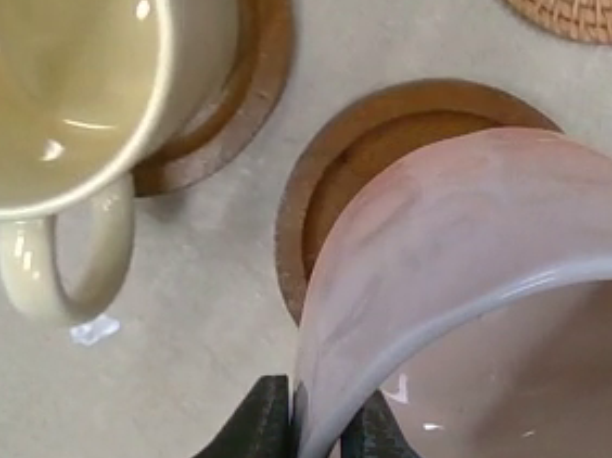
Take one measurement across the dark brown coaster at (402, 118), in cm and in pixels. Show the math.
True size ≈ 8.7 cm
Edges: (276, 246), (494, 88)
Size in pixels = √((494 - 276)² + (246 - 88)²) = 269 px
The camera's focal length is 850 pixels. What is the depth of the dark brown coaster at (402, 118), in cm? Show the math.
Depth = focal length × true size / size in pixels = 850 × 8.7 / 269 = 27.5 cm
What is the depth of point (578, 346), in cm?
19.4
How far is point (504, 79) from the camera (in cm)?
27.5
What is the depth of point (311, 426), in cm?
11.4
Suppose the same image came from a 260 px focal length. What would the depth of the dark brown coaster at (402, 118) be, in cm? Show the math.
Depth = focal length × true size / size in pixels = 260 × 8.7 / 269 = 8.4 cm
